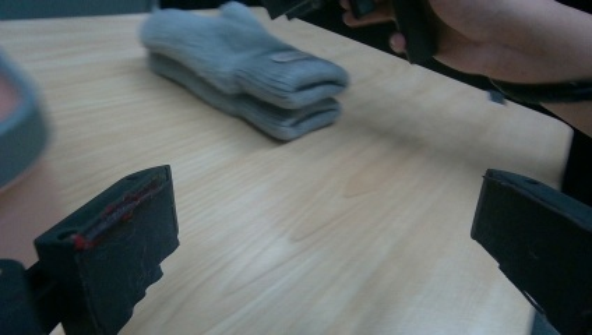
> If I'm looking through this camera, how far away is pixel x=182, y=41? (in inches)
The depth is 11.1 inches.
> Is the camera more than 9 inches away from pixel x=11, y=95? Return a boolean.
false
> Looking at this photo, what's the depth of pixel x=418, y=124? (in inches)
The camera is 13.2 inches from pixel x=418, y=124.
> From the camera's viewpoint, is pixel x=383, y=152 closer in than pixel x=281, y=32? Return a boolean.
true
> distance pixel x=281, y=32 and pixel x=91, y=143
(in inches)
It comes to 15.7 inches.
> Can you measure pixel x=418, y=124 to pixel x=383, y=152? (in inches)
~3.4 inches
